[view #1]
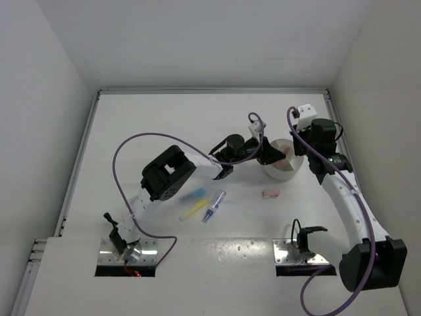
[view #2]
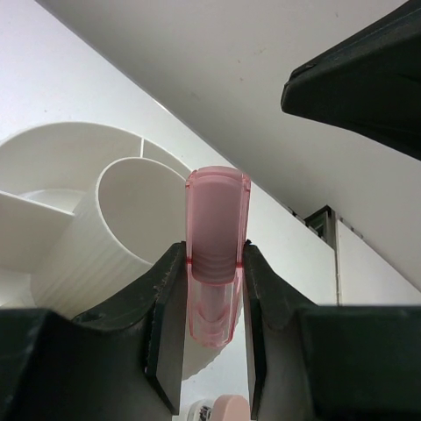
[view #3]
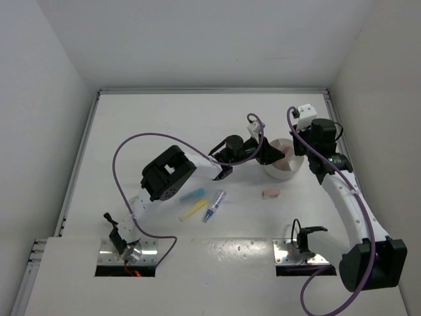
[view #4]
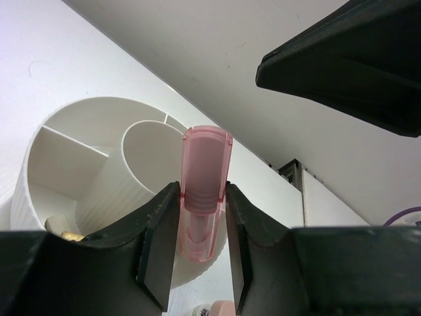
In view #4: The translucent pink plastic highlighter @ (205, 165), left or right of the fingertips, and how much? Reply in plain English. It comes to 0.3 cm right.
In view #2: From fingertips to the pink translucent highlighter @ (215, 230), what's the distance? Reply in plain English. approx 1.3 cm
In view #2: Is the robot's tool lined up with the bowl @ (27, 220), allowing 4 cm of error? no
